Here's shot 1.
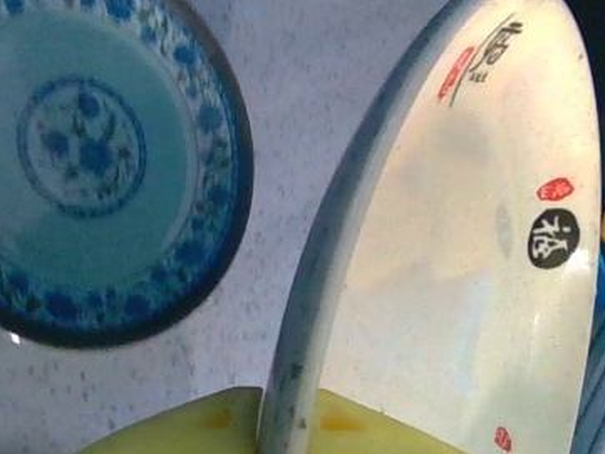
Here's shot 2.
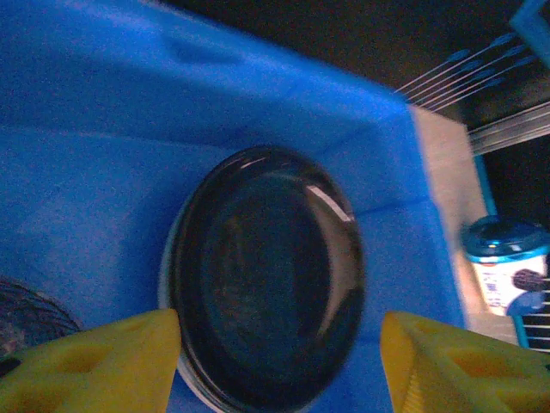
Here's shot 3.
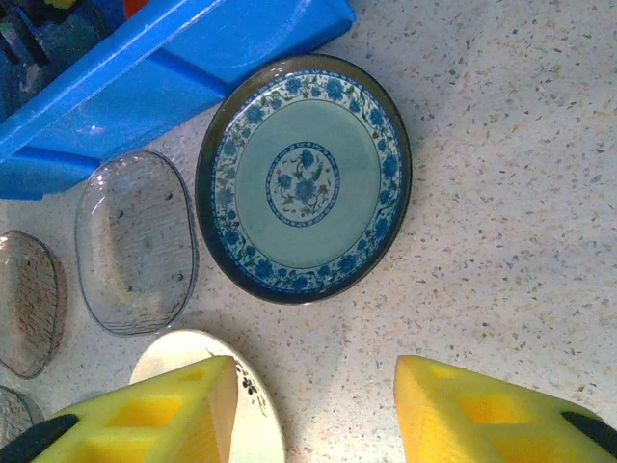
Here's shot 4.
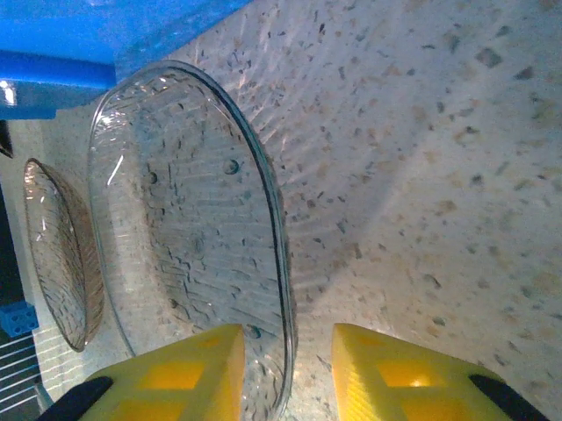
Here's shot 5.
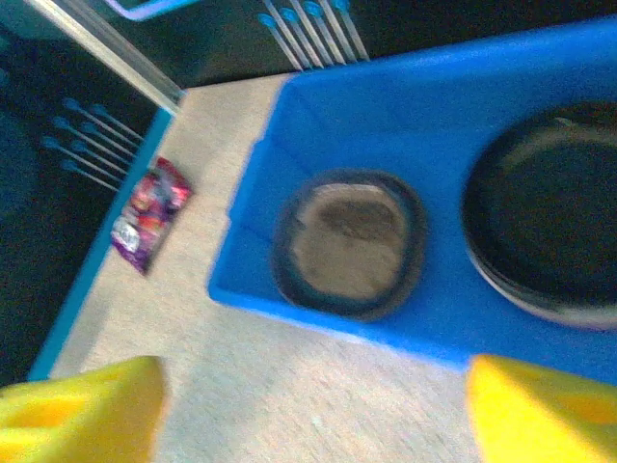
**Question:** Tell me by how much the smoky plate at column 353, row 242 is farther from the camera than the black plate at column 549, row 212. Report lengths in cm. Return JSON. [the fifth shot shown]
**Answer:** {"estimate_cm": 9.5}

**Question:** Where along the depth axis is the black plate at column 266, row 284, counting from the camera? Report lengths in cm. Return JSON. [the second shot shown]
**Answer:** {"estimate_cm": 19.4}

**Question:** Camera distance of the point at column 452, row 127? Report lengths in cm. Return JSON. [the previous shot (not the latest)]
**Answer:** {"estimate_cm": 7.7}

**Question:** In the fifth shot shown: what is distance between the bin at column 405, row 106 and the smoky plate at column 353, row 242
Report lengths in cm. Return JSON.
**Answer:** {"estimate_cm": 14.1}

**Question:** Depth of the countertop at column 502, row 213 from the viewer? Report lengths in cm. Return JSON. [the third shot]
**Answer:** {"estimate_cm": 18.9}

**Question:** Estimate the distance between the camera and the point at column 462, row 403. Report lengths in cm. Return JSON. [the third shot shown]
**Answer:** {"estimate_cm": 6.9}

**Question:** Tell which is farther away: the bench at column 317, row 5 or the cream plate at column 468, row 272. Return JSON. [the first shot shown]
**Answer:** {"estimate": "bench"}

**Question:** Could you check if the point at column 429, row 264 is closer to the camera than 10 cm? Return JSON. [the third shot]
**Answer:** {"estimate": false}

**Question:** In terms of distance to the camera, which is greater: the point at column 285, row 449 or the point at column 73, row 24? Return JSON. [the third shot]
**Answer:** {"estimate": "point at column 73, row 24"}

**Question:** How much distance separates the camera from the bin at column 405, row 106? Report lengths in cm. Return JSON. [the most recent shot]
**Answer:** {"estimate_cm": 36.3}

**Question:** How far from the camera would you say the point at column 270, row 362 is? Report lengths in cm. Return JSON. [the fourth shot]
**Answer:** {"estimate_cm": 13.6}

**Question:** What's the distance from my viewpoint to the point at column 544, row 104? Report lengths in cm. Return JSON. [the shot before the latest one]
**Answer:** {"estimate_cm": 6.5}

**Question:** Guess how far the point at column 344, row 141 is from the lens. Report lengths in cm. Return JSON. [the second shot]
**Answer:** {"estimate_cm": 25.6}

